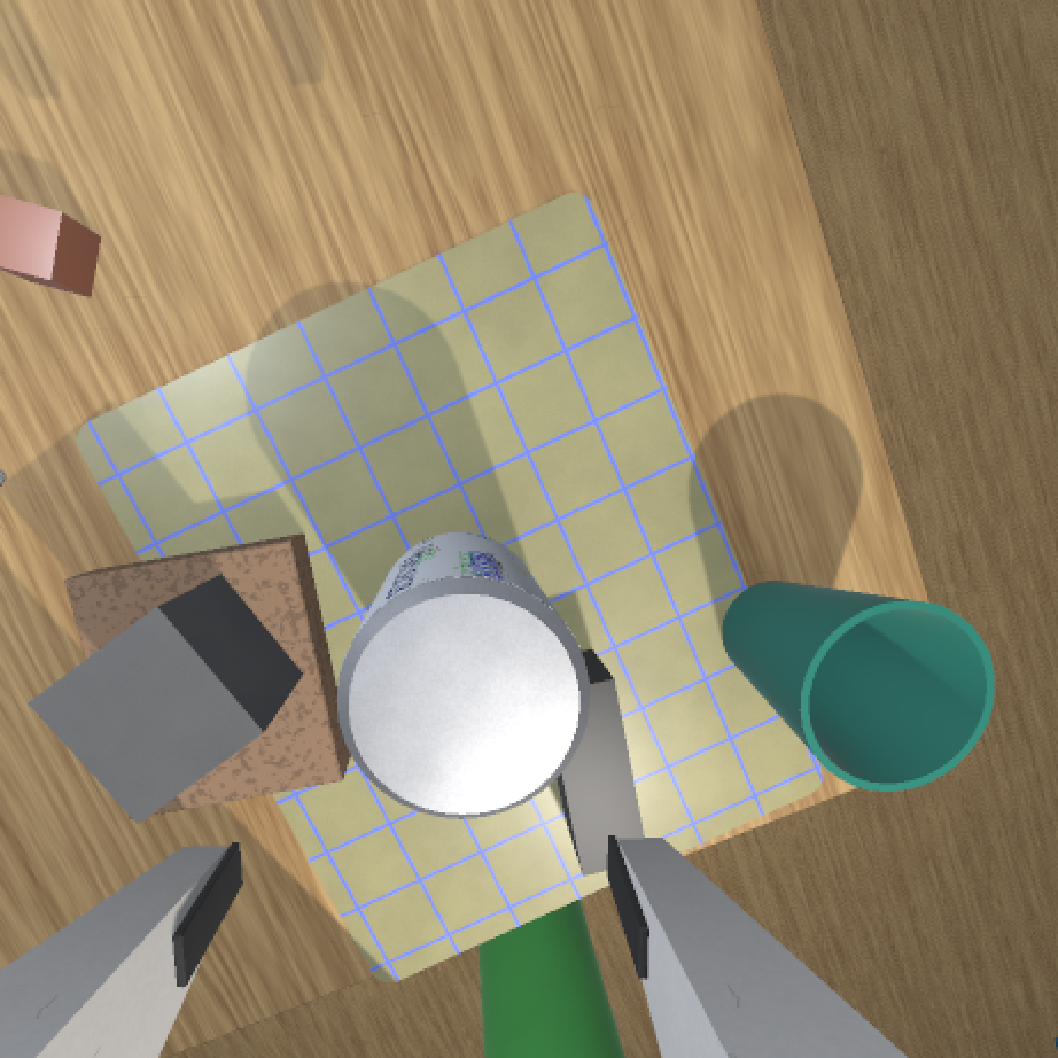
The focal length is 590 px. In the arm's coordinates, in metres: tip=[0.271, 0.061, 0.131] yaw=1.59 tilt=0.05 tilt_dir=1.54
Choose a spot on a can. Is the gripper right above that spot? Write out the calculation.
Can: pixel (462, 682)
Where the gripper would land: (436, 685)
Offset right in the picture ~ 0.007 m
Offset up in the picture ~ 0.000 m
Picture right, in the arm's axes = (cos(yaw), sin(yaw)) = (cos(1.59), sin(1.59)) = (-0.019, 1.000)
Picture up, in the arm's axes = (-sin(yaw), cos(yaw)) = (-1.000, -0.019)
Move = offset right * picture right + offset up * picture up = 0.007 * (-0.019, 1.000) + 0.000 * (-1.000, -0.019) = (0.000, 0.007) m
New position = tip + move = (0.271, 0.061) + (0.000, 0.007) = (0.271, 0.068) m
Distance to move = sqrt(0.000**2 + 0.007**2) = 0.007 m
Lined up (within 0.02 m)? 0.007 < 0.02, so yes
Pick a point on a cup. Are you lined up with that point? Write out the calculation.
Cup: pixel (870, 680)
Where the gripper would land: (436, 685)
Offset right in the picture ~ 0.180 m
Offset up in the picture ~ -0.033 m
Picture right, in the arm's axes = (cos(yaw), sin(yaw)) = (cos(1.59), sin(1.59)) = (-0.019, 1.000)
Picture up, in the arm's axes = (-sin(yaw), cos(yaw)) = (-1.000, -0.019)
Move = offset right * picture right + offset up * picture up = 0.180 * (-0.019, 1.000) + (-0.033) * (-1.000, -0.019) = (0.030, 0.181) m
New position = tip + move = (0.271, 0.061) + (0.030, 0.181) = (0.301, 0.242) m
Distance to move = sqrt(0.030**2 + 0.181**2) = 0.183 m
Lined up (within 0.02 m)? 0.183 >= 0.02, so no
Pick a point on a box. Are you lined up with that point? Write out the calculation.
Box: pixel (285, 616)
Where the gripper would land: (436, 685)
Offset right in the picture ~ -0.066 m
Offset up in the picture ~ -0.001 m
Picture right, in the arm's axes = (cos(yaw), sin(yaw)) = (cos(1.59), sin(1.59)) = (-0.019, 1.000)
Picture up, in the arm's axes = (-sin(yaw), cos(yaw)) = (-1.000, -0.019)
Move = offset right * picture right + offset up * picture up = -0.066 * (-0.019, 1.000) + (-0.001) * (-1.000, -0.019) = (0.002, -0.066) m
New position = tip + move = (0.271, 0.061) + (0.002, -0.066) = (0.273, -0.005) m
Distance to move = sqrt(0.002**2 + (-0.066)**2) = 0.066 m
Lined up (within 0.02 m)? 0.066 >= 0.02, so no
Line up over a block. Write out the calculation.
Block: pixel (600, 776)
Where the gripper would land: (436, 685)
Offset right in the picture ~ 0.065 m
Offset up in the picture ~ -0.071 m
Picture right, in the arm's axes = (cos(yaw), sin(yaw)) = (cos(1.59), sin(1.59)) = (-0.019, 1.000)
Picture up, in the arm's axes = (-sin(yaw), cos(yaw)) = (-1.000, -0.019)
Move = offset right * picture right + offset up * picture up = 0.065 * (-0.019, 1.000) + (-0.071) * (-1.000, -0.019) = (0.070, 0.066) m
New position = tip + move = (0.271, 0.061) + (0.070, 0.066) = (0.341, 0.127) m
Distance to move = sqrt(0.070**2 + 0.066**2) = 0.096 m
Lined up before the move (within 0.02 m)? 0.096 >= 0.02, so no
